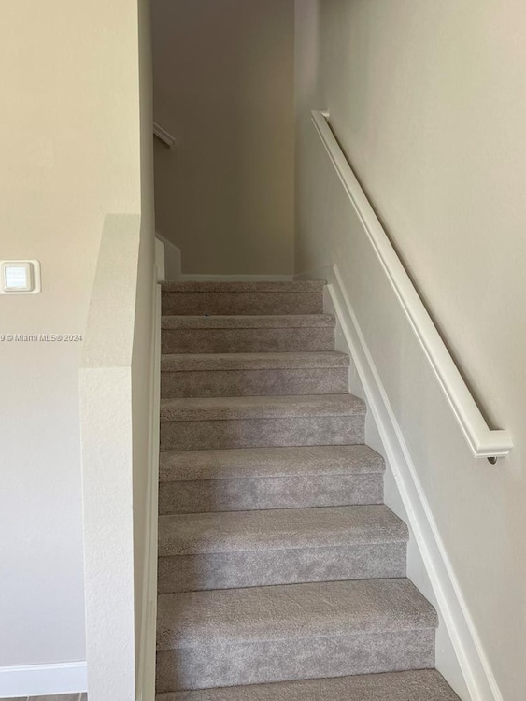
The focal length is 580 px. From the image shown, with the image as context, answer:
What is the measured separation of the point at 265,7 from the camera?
432 cm

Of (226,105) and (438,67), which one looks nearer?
(438,67)

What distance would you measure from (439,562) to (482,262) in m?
0.98

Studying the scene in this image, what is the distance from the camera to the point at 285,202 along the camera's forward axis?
14.7 ft

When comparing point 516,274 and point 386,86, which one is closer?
point 516,274

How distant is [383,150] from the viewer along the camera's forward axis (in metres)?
2.45

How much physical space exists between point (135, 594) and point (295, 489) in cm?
84

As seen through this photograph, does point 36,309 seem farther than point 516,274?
Yes

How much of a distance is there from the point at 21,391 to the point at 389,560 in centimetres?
147

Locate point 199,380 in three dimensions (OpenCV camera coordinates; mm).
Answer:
(-292, 139, 2658)

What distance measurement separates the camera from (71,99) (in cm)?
199

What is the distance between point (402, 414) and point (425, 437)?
0.69ft

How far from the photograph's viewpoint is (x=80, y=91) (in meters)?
1.99

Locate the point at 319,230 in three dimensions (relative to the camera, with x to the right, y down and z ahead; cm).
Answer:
(34, -72, 347)

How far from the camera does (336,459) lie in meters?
2.34

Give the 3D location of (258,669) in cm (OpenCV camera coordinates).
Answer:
(-1, 100, 184)

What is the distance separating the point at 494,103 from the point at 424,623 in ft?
5.23

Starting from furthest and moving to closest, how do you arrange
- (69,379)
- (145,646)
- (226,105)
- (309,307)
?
(226,105)
(309,307)
(69,379)
(145,646)

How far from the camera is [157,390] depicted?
2472 millimetres

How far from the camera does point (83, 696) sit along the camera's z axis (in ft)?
7.06

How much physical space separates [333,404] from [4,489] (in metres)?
1.35

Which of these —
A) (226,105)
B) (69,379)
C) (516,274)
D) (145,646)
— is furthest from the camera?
(226,105)

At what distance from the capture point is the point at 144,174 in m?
2.22
